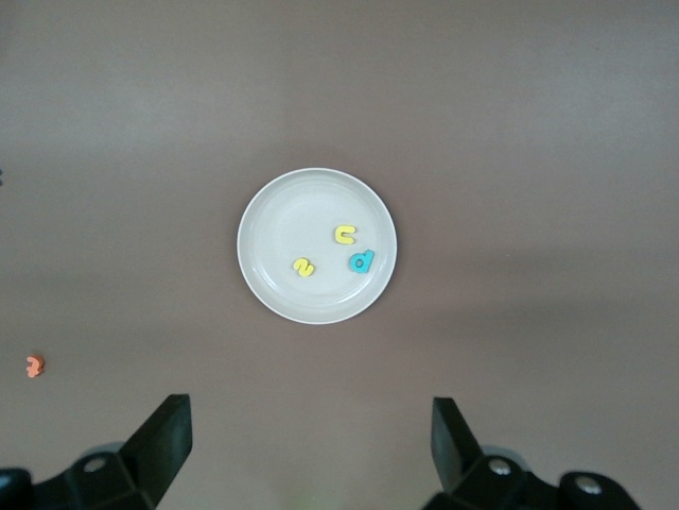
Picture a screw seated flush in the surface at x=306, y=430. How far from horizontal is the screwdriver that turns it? 90°
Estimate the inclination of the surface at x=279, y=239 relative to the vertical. 87°
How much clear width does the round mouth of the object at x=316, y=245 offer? 0.189 m
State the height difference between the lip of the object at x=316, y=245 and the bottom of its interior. 0.016 m
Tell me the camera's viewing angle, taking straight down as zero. 12°
